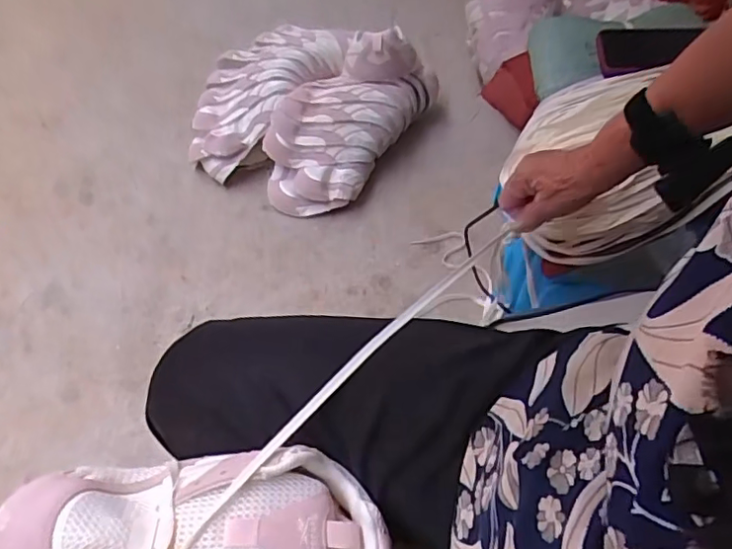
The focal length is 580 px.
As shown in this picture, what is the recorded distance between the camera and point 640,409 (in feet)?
0.804

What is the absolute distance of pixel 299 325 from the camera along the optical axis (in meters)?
0.471

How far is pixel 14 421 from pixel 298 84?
74.8 cm

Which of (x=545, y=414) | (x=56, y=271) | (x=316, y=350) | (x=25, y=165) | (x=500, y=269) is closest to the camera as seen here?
(x=545, y=414)

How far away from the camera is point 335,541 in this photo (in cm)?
35.8

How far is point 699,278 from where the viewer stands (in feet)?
0.807

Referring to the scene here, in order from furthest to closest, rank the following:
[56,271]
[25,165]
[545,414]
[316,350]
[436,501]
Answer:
1. [25,165]
2. [56,271]
3. [316,350]
4. [436,501]
5. [545,414]

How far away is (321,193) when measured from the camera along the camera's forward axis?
103.6 centimetres

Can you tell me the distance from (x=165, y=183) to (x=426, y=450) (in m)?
0.916

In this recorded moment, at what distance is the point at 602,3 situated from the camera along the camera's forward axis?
1.205 meters

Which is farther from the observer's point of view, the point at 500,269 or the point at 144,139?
the point at 144,139

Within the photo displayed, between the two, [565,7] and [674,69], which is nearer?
[674,69]

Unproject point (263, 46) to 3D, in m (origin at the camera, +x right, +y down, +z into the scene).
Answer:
(-0.208, -0.461, 1.168)

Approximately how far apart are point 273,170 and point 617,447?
911mm

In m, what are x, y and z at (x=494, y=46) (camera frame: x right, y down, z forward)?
(0.265, -0.470, 1.183)

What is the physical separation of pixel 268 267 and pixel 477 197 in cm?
40.8

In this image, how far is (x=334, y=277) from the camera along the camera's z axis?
3.234 feet

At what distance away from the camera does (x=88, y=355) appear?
90.4 cm

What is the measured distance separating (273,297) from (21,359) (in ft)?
1.298

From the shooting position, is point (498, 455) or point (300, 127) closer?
point (498, 455)

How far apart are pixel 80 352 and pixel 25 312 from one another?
0.130m

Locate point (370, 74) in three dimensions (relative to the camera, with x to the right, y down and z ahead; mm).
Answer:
(9, -373, 1073)

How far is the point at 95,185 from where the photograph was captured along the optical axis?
1.117 meters
